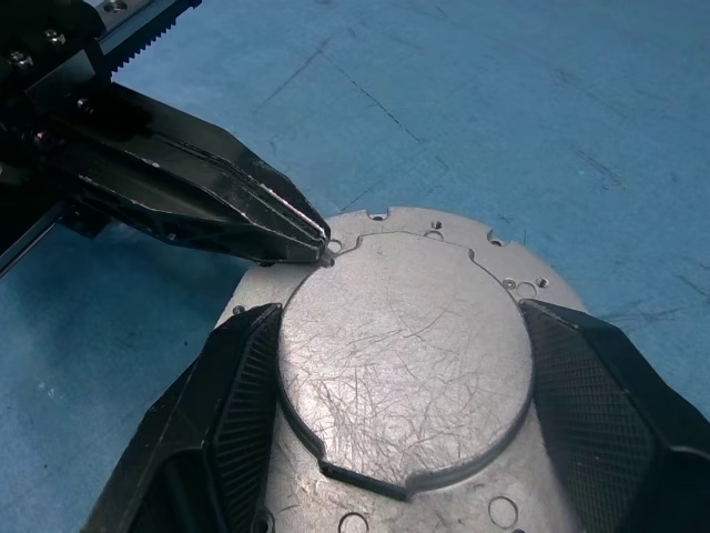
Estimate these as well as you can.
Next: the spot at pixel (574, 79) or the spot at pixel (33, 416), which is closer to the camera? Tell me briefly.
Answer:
Pretty sure it's the spot at pixel (33, 416).
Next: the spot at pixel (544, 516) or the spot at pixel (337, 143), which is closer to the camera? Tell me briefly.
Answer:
Pretty sure it's the spot at pixel (544, 516).
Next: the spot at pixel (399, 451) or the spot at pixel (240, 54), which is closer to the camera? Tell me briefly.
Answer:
Pretty sure it's the spot at pixel (399, 451).
